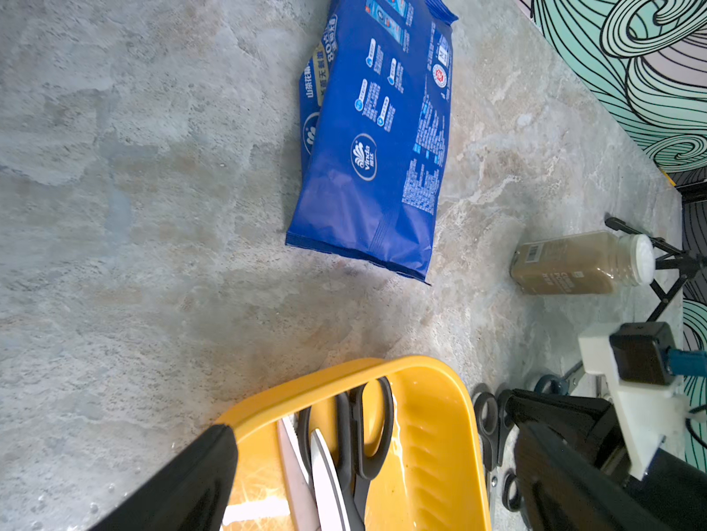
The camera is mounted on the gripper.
Question: Give me the range from the camera to the spot at pixel x=232, y=79. Give it in millimetres.
Answer: 192

Question: please estimate depth for the spot at pixel x=540, y=298
Give it in millimetres.
Answer: 329

Question: What's the camera depth reading for the spot at pixel x=128, y=286, in millimetres?
Answer: 162

Question: Which one is closer to the lens, the spot at pixel x=630, y=417 or the spot at pixel x=594, y=489, in this image?
Answer: spot at pixel x=594, y=489

Question: Estimate the camera's range to the spot at pixel x=282, y=89. Give it in millimetres.
Answer: 207

Question: How far back from the lens is the spot at pixel x=424, y=44, in millimetres?
Answer: 226

Question: How far is it from the spot at pixel x=630, y=417 over to the spot at pixel x=424, y=44, in millimetres?
Answer: 292

